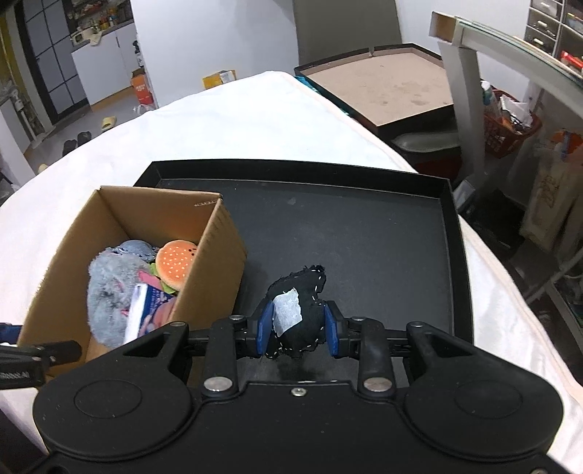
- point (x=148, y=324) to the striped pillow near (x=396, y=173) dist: Can't see any striped pillow
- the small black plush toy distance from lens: 13.3 cm
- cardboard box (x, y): (x=219, y=255)
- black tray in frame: True
